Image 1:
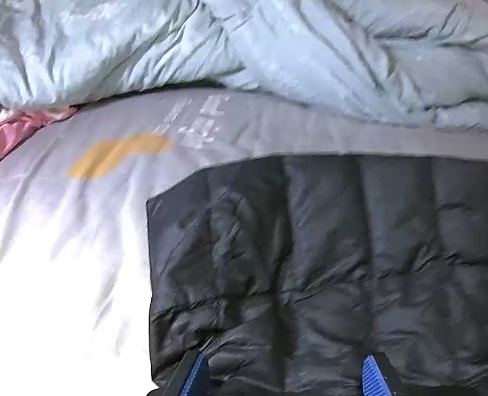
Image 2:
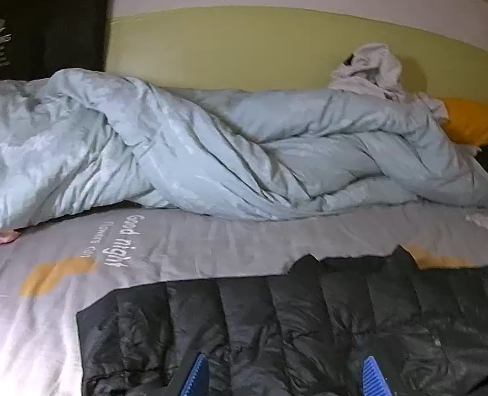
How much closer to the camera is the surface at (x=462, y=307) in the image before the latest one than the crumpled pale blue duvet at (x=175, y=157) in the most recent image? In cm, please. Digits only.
48
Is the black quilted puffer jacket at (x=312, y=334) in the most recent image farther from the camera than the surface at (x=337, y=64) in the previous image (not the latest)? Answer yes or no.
no
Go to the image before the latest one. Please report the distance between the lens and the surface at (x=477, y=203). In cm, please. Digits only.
20
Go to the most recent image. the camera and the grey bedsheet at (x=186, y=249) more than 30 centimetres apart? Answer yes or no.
yes
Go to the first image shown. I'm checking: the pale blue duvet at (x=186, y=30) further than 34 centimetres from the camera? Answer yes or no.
yes
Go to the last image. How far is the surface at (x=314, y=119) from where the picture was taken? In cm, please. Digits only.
71
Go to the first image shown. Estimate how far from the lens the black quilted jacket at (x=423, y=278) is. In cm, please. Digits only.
18
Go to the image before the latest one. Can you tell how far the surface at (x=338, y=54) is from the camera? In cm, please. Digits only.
48
